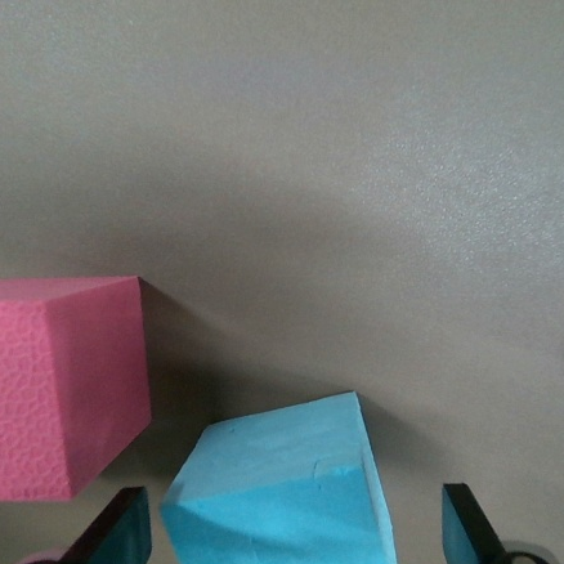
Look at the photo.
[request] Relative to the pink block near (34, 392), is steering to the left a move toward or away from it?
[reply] Toward.
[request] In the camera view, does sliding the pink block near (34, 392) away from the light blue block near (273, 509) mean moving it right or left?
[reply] Left.
